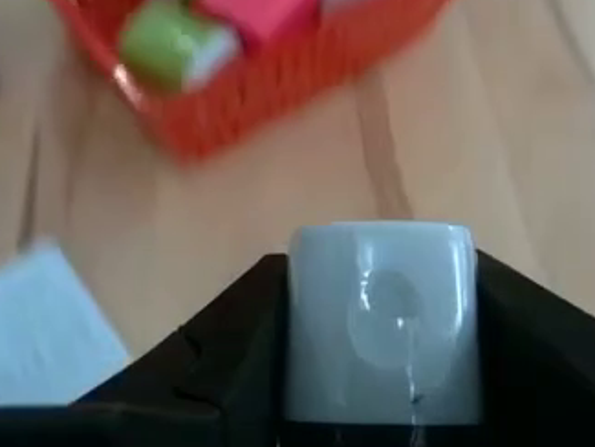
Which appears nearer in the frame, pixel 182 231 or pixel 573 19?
pixel 182 231

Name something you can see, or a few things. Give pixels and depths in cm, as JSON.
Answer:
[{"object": "small white-grey cube", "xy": [383, 330], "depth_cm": 8.6}]

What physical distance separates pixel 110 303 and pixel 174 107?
0.213 ft

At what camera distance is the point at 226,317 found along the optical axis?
8.0 centimetres

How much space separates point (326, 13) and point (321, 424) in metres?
0.184

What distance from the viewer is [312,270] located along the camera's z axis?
3.63 inches

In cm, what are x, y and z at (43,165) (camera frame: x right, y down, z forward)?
(-8.8, -2.0, 21.1)

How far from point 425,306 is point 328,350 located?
0.050ft

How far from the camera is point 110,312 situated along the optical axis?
0.627 ft

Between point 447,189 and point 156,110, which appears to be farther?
point 447,189

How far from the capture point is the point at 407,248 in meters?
0.089

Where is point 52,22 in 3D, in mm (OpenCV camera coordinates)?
(-98, -80, 240)

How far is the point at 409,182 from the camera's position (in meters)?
0.220

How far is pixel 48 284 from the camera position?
170 millimetres

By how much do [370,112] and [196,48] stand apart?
0.233 feet

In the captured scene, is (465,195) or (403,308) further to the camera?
(465,195)

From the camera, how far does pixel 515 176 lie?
0.745 ft

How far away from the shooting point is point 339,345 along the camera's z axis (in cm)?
8.7
